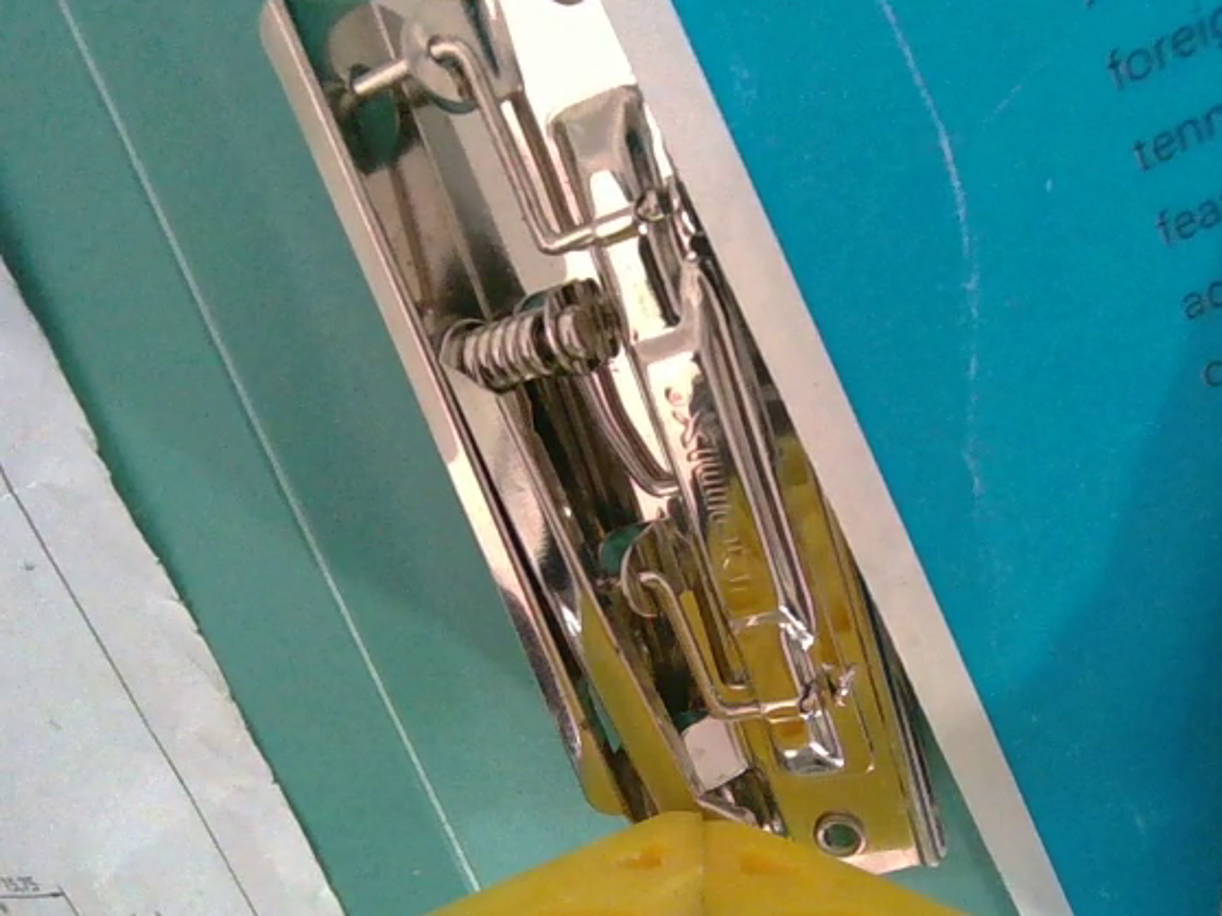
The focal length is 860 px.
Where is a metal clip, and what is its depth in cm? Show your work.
Location: (722, 676)
Endpoints: (459, 492), (762, 362)
Span in pixels = √((762 - 459)² + (492 - 362)²) = 330 px
True span ≈ 3.1 cm
Distance = focal length × true span / span in pixels = 860 × 3.1 / 330 = 8.1 cm
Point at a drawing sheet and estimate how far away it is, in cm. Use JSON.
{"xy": [171, 914], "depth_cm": 11.3}
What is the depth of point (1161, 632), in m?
0.081
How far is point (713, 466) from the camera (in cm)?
8.1
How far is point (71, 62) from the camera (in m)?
0.078
